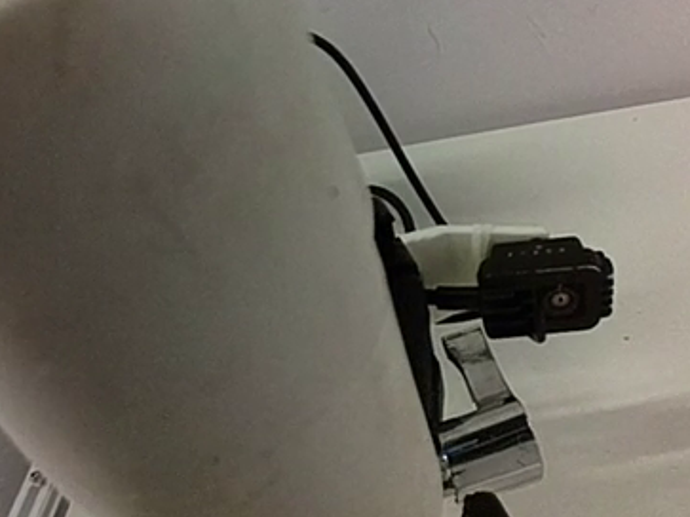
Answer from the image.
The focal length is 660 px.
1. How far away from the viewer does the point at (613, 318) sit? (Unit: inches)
17.2
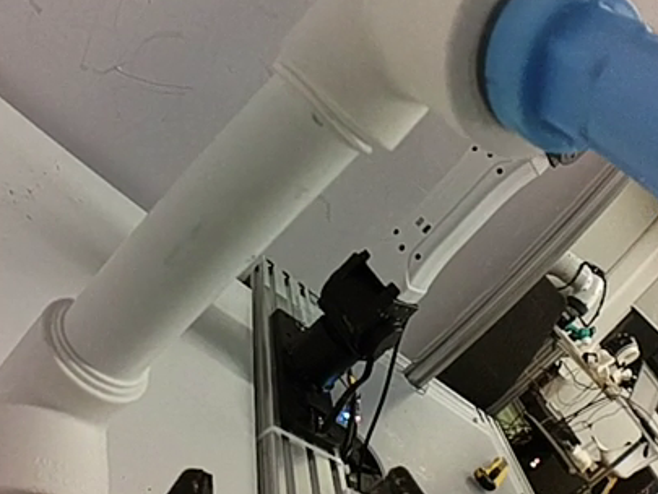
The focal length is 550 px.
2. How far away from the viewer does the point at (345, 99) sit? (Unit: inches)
4.0
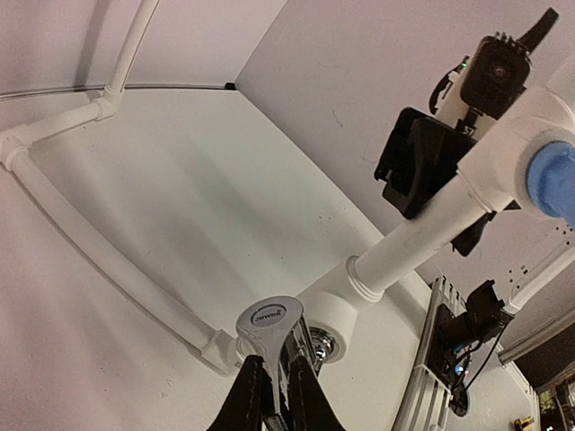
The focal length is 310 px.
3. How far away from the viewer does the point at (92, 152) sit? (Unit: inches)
14.1
